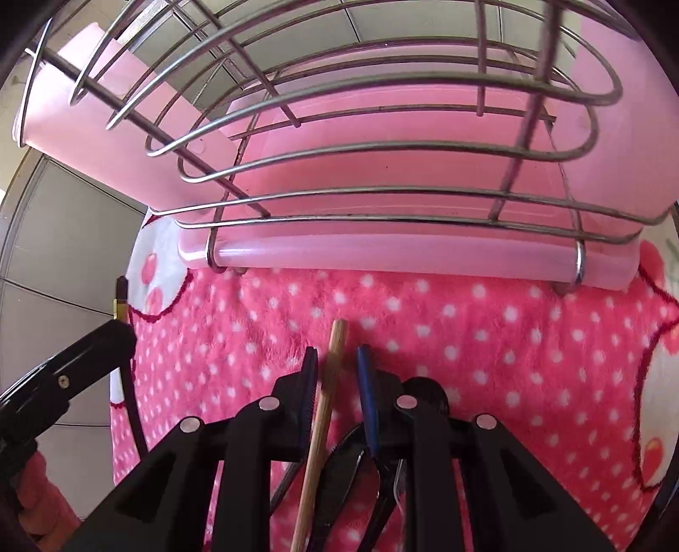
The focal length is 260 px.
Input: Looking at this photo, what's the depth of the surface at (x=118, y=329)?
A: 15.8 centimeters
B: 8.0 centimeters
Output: B
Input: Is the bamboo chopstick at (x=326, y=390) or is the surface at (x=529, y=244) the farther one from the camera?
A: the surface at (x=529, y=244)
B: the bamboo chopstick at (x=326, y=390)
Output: B
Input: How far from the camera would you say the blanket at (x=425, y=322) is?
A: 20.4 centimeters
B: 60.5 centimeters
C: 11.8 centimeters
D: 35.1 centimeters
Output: C
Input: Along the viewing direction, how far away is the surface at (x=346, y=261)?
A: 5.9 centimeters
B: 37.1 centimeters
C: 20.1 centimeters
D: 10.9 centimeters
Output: D
